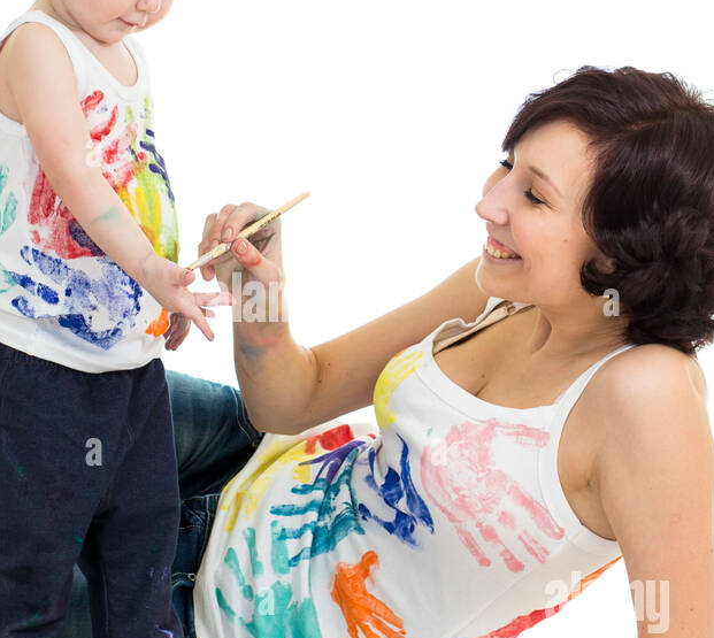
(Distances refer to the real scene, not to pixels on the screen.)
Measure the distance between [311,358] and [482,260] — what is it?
369 millimetres

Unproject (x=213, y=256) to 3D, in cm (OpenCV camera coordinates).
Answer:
(-17, -7, 203)

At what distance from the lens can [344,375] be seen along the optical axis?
7.62 ft

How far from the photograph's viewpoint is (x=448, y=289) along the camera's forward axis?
2.32m

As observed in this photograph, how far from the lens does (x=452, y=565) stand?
2.04 m

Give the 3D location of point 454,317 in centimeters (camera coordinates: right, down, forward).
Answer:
(13, 0, 231)

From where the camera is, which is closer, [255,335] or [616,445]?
[616,445]

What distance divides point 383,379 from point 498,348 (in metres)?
0.15

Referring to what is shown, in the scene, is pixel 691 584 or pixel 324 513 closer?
pixel 691 584

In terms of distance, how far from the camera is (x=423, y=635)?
210cm

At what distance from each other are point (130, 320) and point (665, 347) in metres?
0.61

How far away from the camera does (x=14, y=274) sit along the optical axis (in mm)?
1983

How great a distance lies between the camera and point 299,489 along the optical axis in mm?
2227

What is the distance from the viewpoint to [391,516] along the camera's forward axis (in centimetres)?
210

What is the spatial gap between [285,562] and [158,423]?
25 centimetres

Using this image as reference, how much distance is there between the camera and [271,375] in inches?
89.7

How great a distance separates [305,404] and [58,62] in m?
0.63

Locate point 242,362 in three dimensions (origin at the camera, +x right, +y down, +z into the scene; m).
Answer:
(-0.15, 0.06, 2.29)

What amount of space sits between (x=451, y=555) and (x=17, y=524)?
51 cm

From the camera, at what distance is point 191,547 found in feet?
7.49
